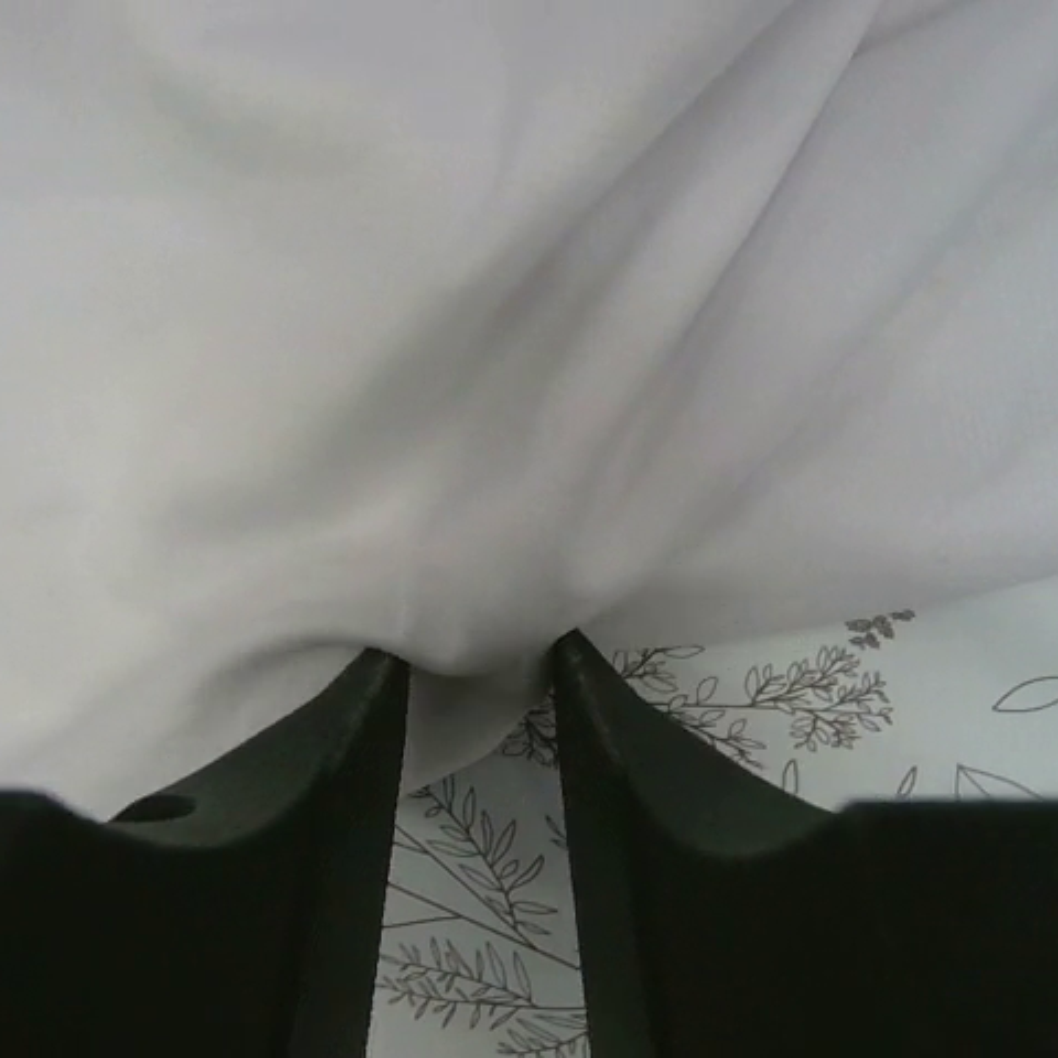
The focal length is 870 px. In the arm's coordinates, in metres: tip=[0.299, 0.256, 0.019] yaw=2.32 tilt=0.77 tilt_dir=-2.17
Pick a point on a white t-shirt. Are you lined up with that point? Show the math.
White t-shirt: at (444, 289)
Where the gripper would land if it went straight down: (479, 650)
Offset right in the image ≈ -0.001 m
Offset up in the image ≈ 0.057 m
Image right, in the arm's axes = (cos(yaw), sin(yaw)) = (cos(2.32), sin(2.32)) = (-0.681, 0.732)
Image up, in the arm's axes = (-sin(yaw), cos(yaw)) = (-0.732, -0.681)
Move = offset right × image right + offset up × image up = -0.001 × (-0.681, 0.732) + 0.057 × (-0.732, -0.681) = (-0.041, -0.040) m
Goal = tip + move = (0.299, 0.256) + (-0.041, -0.040) = (0.258, 0.216) m
Length of the move = √((-0.041)² + (-0.040)²) = 0.057 m
Lined up (within 0.02 m)? 0.057 ≥ 0.02, so no
